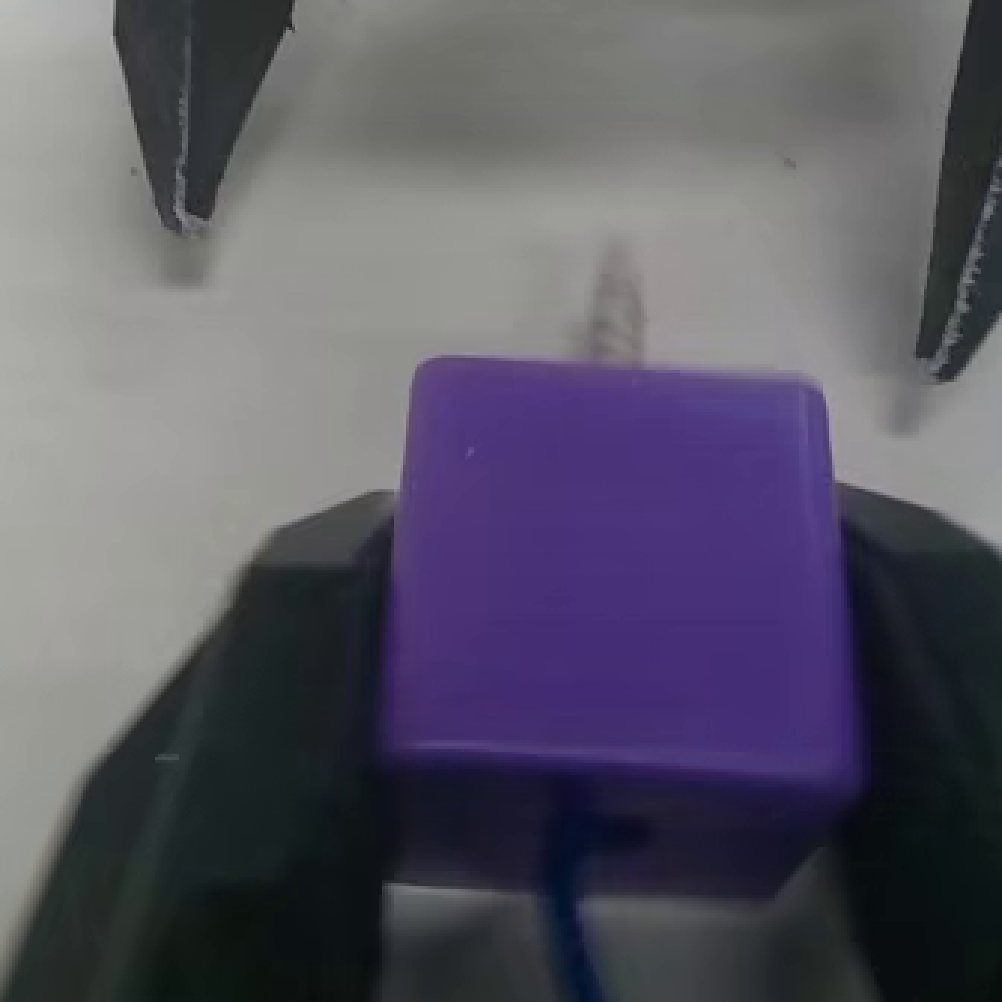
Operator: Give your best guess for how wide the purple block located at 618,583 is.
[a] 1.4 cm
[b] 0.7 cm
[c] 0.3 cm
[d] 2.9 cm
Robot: d
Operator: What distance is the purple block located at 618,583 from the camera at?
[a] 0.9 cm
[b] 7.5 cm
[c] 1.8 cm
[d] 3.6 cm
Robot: b
